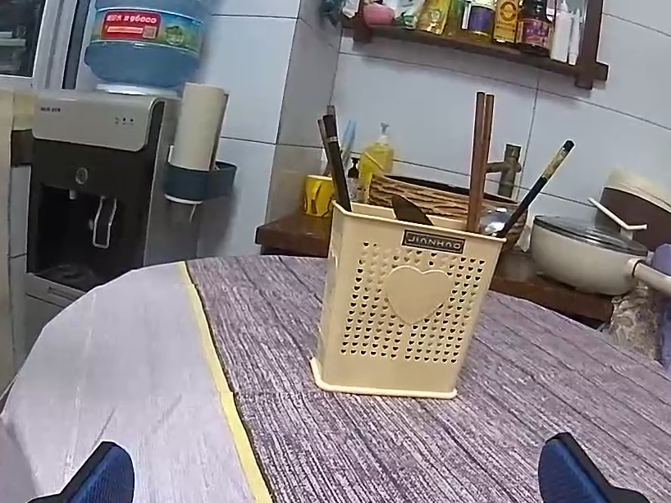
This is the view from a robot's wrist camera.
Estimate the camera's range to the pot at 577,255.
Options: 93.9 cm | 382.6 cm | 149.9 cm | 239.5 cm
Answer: 93.9 cm
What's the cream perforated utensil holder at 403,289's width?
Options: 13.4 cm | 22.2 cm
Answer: 13.4 cm
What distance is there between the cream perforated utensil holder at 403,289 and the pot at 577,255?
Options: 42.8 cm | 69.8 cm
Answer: 69.8 cm
